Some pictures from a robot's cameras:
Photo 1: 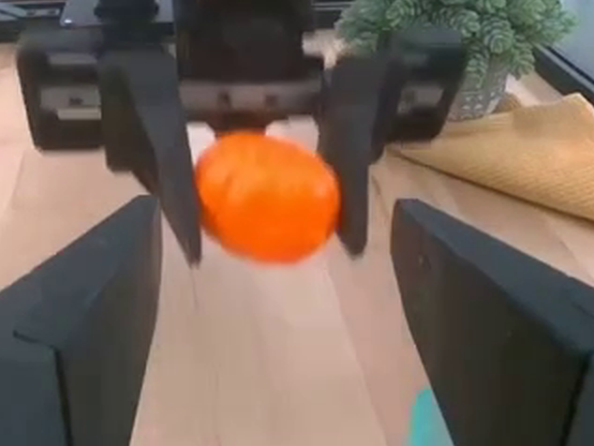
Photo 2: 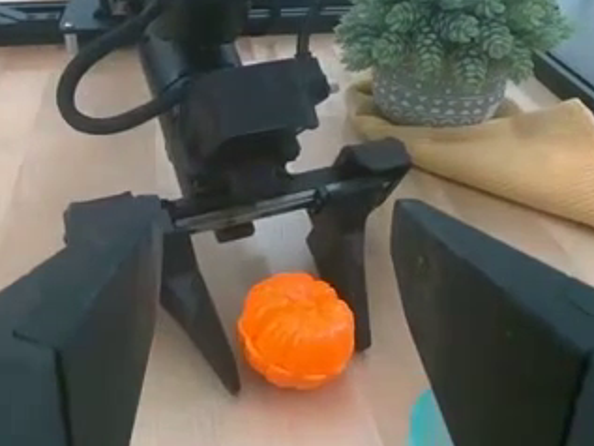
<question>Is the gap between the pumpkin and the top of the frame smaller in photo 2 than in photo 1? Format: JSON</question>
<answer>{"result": "no"}</answer>
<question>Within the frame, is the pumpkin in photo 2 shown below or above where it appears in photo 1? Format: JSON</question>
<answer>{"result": "below"}</answer>
